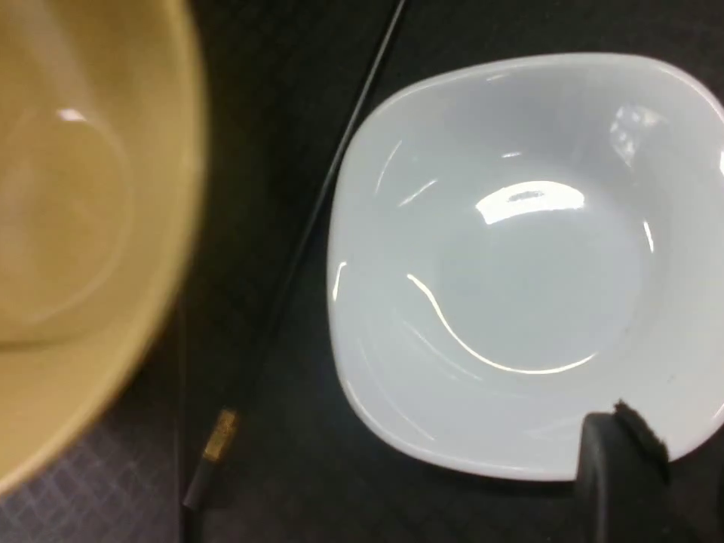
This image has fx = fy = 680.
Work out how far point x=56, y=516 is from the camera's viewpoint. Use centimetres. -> Approximately 27.4 centimetres
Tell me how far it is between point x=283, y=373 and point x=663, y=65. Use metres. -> Approximately 0.164 metres
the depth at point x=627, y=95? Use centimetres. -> Approximately 20.6 centimetres
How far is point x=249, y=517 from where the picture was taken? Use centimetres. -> Approximately 24.7 centimetres
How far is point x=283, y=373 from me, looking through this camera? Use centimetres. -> Approximately 25.4 centimetres
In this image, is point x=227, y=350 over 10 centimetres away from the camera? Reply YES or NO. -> YES
